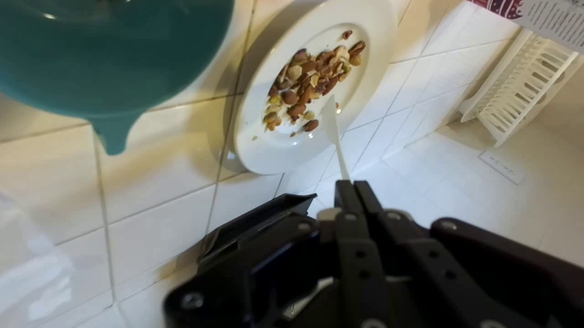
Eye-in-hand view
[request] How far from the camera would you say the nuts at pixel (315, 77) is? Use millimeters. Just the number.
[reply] 326
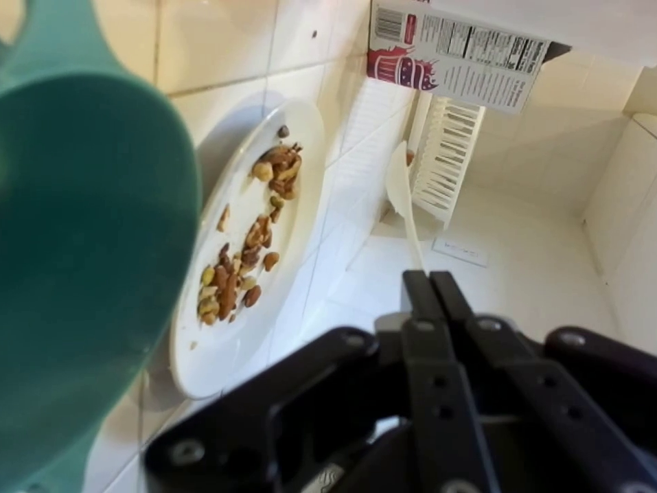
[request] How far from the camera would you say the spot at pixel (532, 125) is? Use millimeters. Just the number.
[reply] 1363
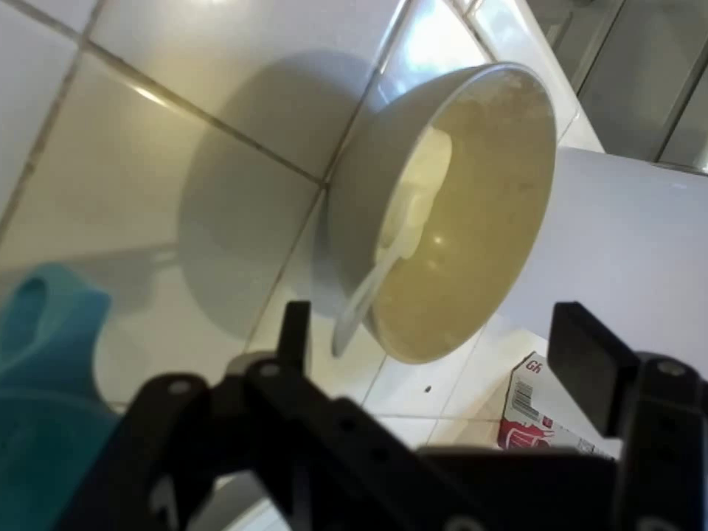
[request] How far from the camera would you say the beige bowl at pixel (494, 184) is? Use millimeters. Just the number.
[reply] 262
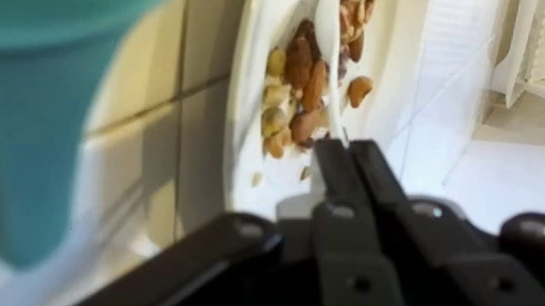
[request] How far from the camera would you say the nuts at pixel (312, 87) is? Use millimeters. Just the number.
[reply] 267
